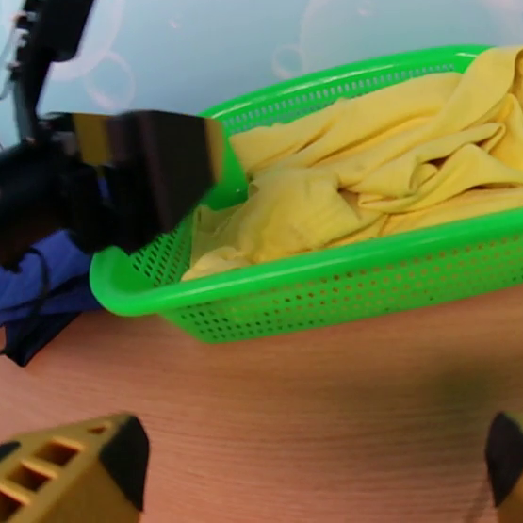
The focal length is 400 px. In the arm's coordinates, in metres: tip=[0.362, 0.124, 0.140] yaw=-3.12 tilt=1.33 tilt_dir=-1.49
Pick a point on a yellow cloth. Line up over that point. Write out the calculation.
Yellow cloth: at (433, 150)
Spot straight below the gripper: (384, 511)
Gap right in the image ≈ 0.068 m
Gap up in the image ≈ 0.201 m
Image right, in the arm's axes = (cos(yaw), sin(yaw)) = (cos(-3.12), sin(-3.12)) = (-1.000, -0.022)
Image up, in the arm's axes = (-sin(yaw), cos(yaw)) = (0.022, -1.000)
Move = gap right × image right + gap up × image up = 0.068 × (-1.000, -0.022) + 0.201 × (0.022, -1.000) = (-0.064, -0.202) m
Target = tip + move = (0.362, 0.124) + (-0.064, -0.202) = (0.298, -0.078) m
Length of the move = √((-0.064)² + (-0.202)²) = 0.212 m
Lined up to begin with (within 0.02 m)? 0.212 ≥ 0.02, so no
